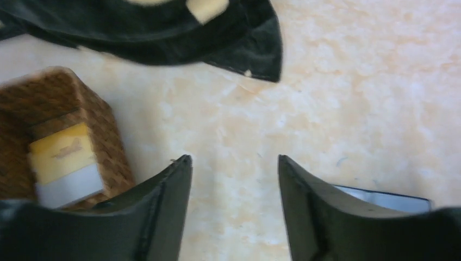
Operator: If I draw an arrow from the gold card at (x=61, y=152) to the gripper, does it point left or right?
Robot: right
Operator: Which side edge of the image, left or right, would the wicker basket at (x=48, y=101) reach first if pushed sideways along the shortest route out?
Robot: left
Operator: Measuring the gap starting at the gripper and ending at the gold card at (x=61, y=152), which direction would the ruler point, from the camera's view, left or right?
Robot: left
